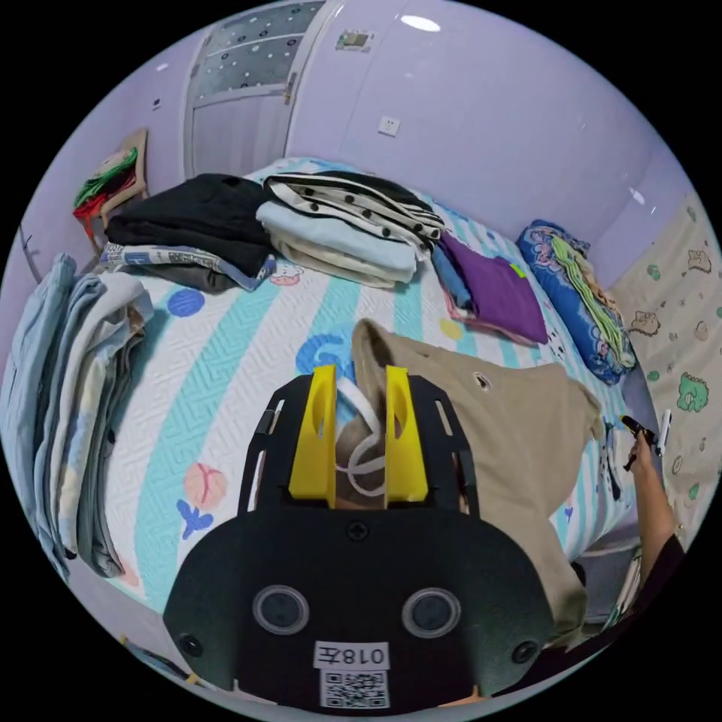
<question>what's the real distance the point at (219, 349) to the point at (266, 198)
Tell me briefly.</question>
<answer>The straight-line distance between the point at (219, 349) and the point at (266, 198) is 28.6 cm.</answer>
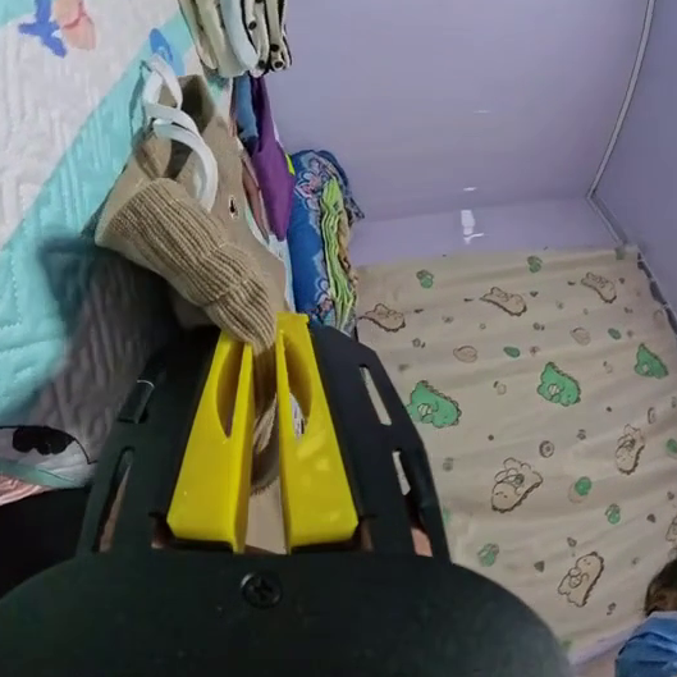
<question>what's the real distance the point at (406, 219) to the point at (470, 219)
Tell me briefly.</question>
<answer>The straight-line distance between the point at (406, 219) and the point at (470, 219) is 44.2 cm.</answer>
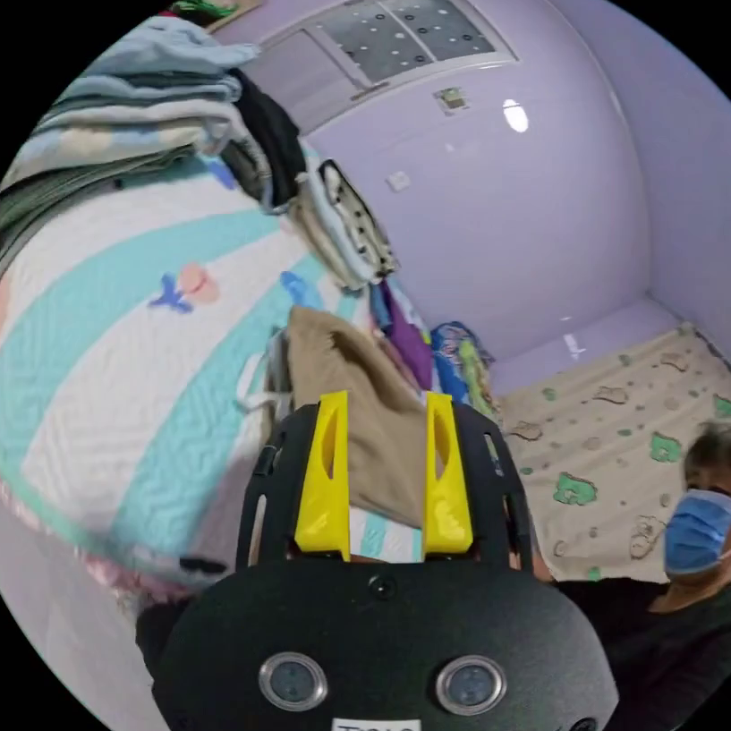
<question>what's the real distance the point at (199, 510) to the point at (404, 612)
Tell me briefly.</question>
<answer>The straight-line distance between the point at (199, 510) and the point at (404, 612) is 19.1 cm.</answer>
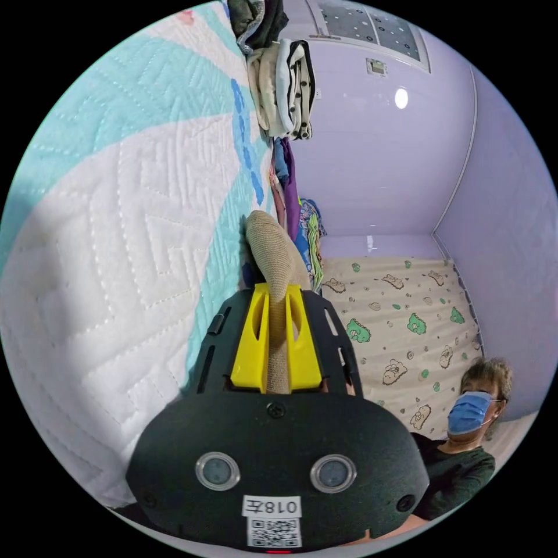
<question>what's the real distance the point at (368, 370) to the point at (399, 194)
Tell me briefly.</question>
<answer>The straight-line distance between the point at (368, 370) and the point at (399, 194) is 195.6 cm.</answer>
